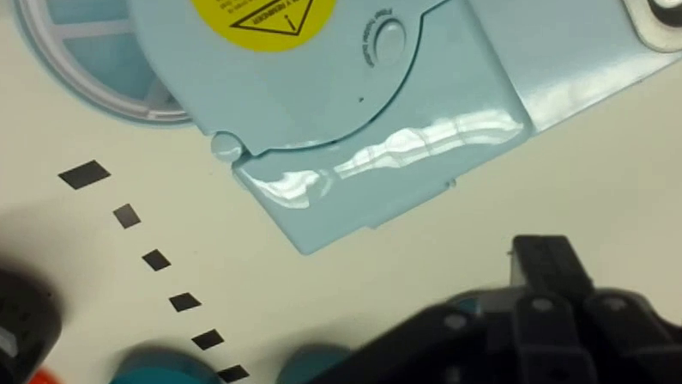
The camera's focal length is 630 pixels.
(1) camera to pixel x=335, y=208 distance pls
Solution: The estimated depth of pixel x=335, y=208 from the camera is 322 mm.
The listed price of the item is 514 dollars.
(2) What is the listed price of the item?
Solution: The listed price is 514 dollars.
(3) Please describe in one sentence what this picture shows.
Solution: A pale blue plastic device with a round yellow warning sticker lies on a light surface, with a row of dark marks to its left and a black gripper at the lower right.
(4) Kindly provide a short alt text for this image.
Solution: A pale blue plastic device lies near a black robotic gripper.
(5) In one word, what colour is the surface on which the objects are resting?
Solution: Cream
